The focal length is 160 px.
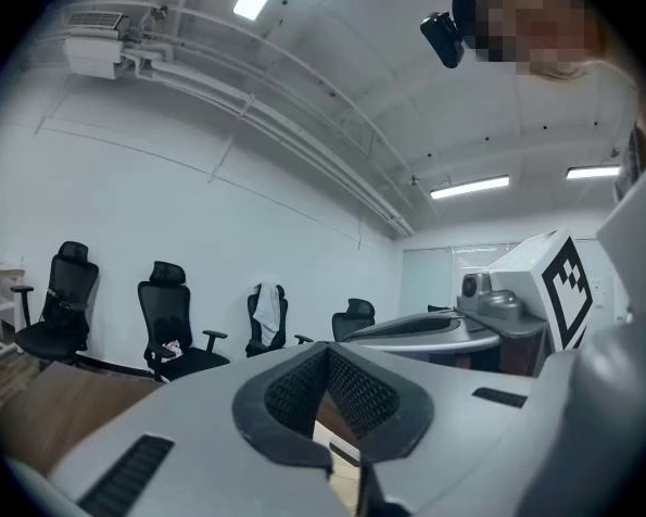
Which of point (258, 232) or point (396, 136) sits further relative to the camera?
point (396, 136)

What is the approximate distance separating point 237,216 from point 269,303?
1006mm

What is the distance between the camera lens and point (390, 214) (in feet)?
9.426

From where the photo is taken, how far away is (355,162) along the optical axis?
8.913 ft

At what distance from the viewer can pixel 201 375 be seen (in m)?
0.065

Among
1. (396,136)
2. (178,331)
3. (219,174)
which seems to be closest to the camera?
(178,331)

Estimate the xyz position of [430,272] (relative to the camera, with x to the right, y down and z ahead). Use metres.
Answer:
(2.210, 0.273, 3.012)

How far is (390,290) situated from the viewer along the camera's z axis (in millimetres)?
3454

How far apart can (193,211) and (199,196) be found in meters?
0.172

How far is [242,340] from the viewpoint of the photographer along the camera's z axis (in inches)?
61.07

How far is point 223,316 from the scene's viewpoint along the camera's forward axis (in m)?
1.469

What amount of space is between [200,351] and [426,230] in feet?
13.926

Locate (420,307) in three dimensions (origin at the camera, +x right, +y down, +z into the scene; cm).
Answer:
(198.4, 100.1, 296.1)

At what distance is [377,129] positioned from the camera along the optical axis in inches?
60.42

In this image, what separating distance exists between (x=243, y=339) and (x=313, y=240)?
4.940 ft

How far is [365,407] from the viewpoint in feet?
0.212

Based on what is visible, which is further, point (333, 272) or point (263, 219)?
point (333, 272)

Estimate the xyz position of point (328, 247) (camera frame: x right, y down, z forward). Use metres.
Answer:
(0.080, -0.170, 2.429)

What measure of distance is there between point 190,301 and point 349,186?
7.979 ft

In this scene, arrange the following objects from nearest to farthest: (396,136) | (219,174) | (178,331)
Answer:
(178,331)
(219,174)
(396,136)

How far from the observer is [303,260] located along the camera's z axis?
2.134 meters

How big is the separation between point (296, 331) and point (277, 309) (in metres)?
0.461

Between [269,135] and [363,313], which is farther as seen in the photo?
[269,135]
